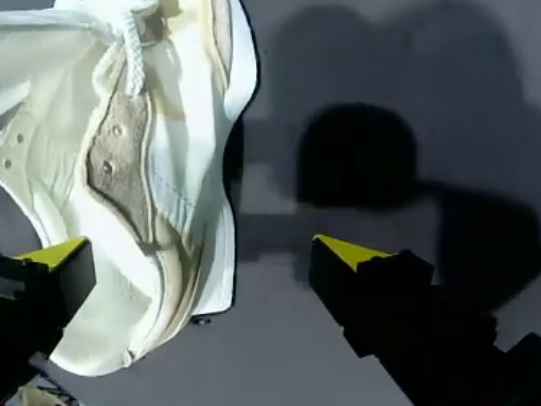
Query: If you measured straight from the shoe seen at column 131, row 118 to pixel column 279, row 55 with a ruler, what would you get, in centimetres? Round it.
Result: approx 11 cm
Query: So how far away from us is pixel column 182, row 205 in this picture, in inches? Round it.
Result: Looks like 5 in.
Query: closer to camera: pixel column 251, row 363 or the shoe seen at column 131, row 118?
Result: The shoe seen at column 131, row 118 is nearer.
